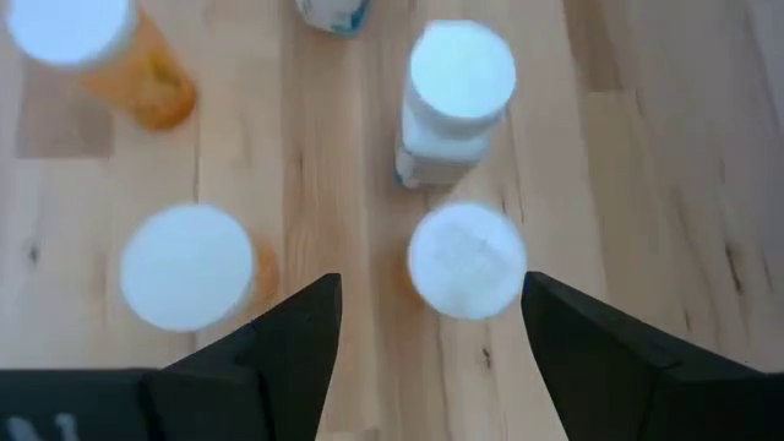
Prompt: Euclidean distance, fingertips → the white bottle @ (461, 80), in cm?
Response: 7.8cm.

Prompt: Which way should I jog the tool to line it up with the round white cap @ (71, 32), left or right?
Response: Left.

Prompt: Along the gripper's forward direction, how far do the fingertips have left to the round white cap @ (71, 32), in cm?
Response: 6.6cm.

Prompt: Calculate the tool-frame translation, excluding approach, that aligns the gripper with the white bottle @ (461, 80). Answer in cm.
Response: 1.2cm to the right, 5.4cm up.

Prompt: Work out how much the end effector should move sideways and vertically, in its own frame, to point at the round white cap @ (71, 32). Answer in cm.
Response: 13.2cm to the left, 7.1cm up.

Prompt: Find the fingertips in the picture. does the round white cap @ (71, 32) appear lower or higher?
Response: Higher.

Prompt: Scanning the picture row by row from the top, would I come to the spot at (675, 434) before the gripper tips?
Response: No.

